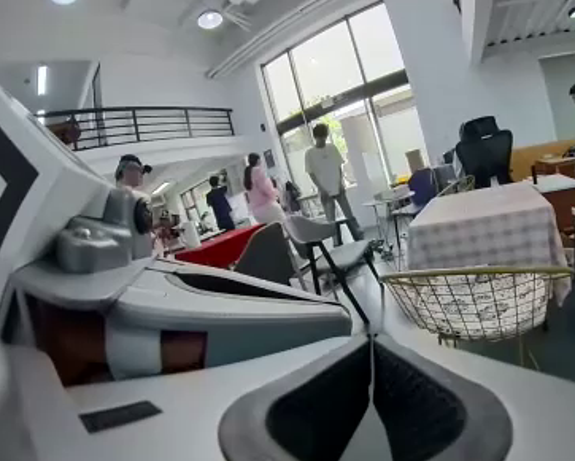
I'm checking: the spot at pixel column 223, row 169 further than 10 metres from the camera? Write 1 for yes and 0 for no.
0

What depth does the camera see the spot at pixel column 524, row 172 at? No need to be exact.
roughly 2.6 metres

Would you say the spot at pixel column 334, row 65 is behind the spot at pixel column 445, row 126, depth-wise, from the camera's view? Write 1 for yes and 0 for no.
1

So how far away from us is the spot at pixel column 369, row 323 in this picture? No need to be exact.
roughly 1.5 metres

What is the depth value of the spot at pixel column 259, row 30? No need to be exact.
roughly 4.6 metres

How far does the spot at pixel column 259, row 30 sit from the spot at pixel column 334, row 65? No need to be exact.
roughly 1.9 metres

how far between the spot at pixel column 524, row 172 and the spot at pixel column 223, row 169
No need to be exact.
roughly 5.9 metres

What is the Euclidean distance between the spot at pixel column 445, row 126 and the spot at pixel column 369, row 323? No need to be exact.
roughly 3.9 metres

